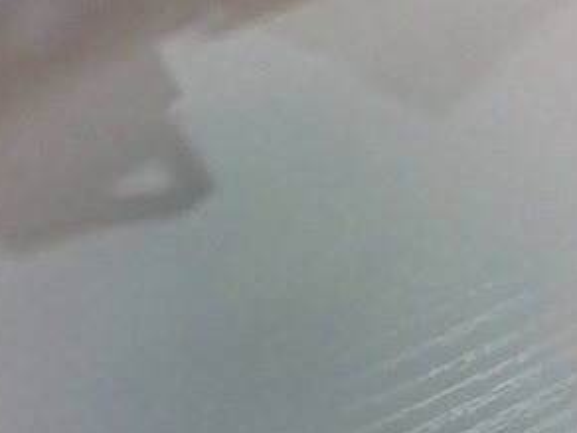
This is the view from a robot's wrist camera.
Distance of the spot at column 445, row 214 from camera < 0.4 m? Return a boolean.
true
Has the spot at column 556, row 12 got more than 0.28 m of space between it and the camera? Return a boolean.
false
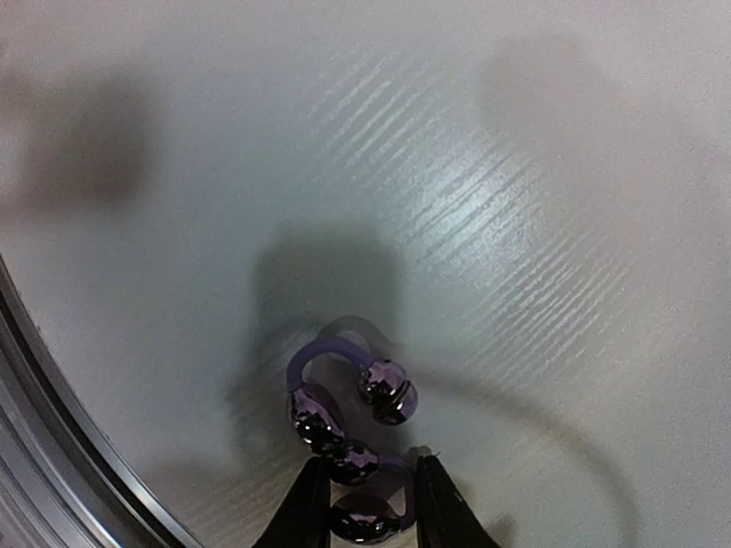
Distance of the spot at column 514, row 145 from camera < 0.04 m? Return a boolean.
false
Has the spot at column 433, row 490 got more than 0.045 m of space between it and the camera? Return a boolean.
true
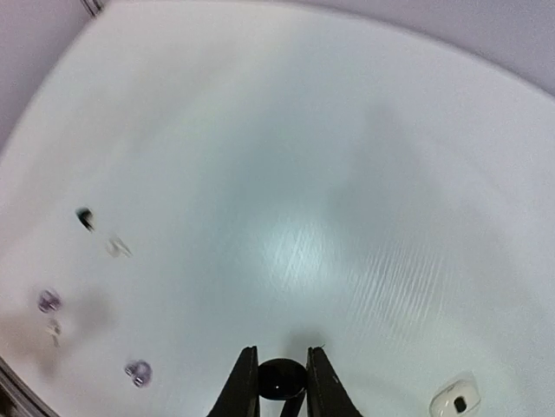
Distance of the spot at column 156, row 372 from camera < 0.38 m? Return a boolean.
true
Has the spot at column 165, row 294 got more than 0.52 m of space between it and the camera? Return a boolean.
false
